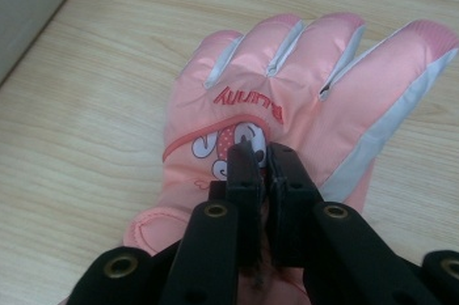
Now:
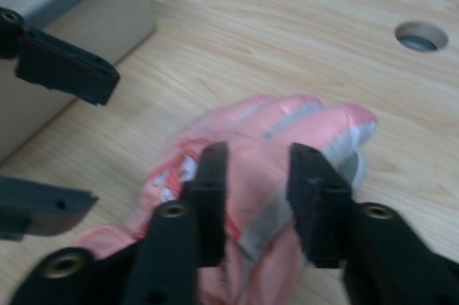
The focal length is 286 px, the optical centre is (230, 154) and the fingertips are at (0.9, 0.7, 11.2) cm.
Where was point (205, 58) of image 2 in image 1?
[152, 11]
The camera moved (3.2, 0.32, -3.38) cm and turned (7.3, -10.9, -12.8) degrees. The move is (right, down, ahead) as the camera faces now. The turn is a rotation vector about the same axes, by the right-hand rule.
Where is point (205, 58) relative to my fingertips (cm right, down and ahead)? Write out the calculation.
Match in image 1: (152, 11)
Lens distortion: small
With the camera's turn undone = (152, 11) rotated by (-7.3, 10.9, 12.8) degrees = (237, 50)
Shift in x = 237 - 205 = 32 px
Pixels from centre = 237 - 230 = 7 px
Depth = (focal length × move right - pixels from centre × move ahead) / shift = (286 × 3.2 - 7 × (-3.38)) / 32 = (915.2 - (-23.66)) / 32 = 938.86 / 32 = 29.3 cm
Right of the camera = (x - centre x) × depth / focal length = (205 - 230) × 29.3 / 286 = -2.6 cm
Down from the camera = (y - centre y) × depth / focal length = (58 - 154) × 29.3 / 286 = -9.8 cm
Offset = (right, down, depth) - fingertips = (-2.6, -9.8, 29.3) - (0.9, 0.7, 11.2) = (-3.5, -10.5, 18.1) cm
Between the fingers? no
